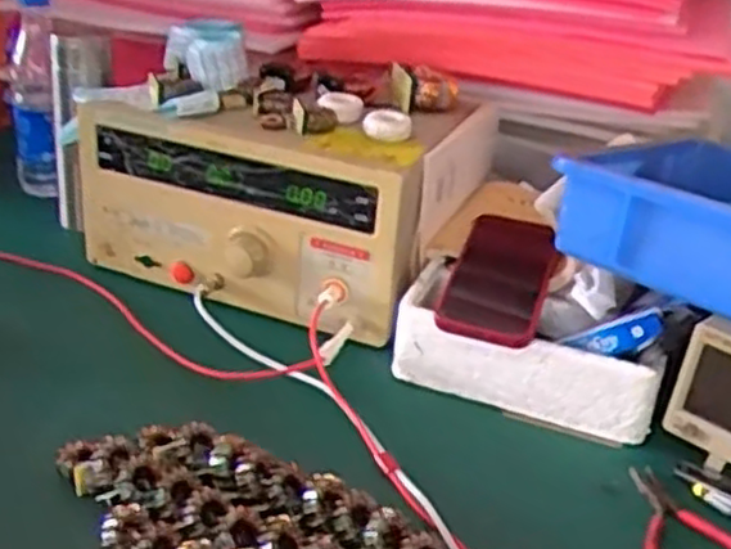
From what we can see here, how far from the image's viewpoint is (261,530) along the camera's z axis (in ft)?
1.820

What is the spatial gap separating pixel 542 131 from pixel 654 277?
292 mm

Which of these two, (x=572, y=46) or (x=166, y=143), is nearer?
(x=166, y=143)

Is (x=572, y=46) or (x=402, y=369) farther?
(x=572, y=46)

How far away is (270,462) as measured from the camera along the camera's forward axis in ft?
1.972

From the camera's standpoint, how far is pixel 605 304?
0.739 m

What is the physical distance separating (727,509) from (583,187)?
24.7 centimetres

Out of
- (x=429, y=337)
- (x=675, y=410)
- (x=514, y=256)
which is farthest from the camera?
(x=514, y=256)

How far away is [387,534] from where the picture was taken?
0.560 m

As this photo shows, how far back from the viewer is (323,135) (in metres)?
0.775

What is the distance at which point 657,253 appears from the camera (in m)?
0.647

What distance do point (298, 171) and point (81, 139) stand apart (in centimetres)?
20.1

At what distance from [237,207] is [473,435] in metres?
0.269

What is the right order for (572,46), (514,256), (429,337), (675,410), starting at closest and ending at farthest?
(675,410) → (429,337) → (572,46) → (514,256)

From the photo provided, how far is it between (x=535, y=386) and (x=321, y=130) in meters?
0.275

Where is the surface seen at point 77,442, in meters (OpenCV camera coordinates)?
(-0.196, 0.114, 0.624)

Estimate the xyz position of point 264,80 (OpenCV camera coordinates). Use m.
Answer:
(-0.091, -0.173, 0.823)

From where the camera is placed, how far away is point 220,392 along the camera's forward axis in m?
0.724

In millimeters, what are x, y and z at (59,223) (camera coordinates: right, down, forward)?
(-308, -52, 923)

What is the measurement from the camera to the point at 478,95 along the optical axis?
903 millimetres

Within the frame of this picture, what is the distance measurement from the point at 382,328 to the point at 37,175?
0.418 metres

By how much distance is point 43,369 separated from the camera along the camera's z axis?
69.5 centimetres

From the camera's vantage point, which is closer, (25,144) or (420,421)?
(420,421)
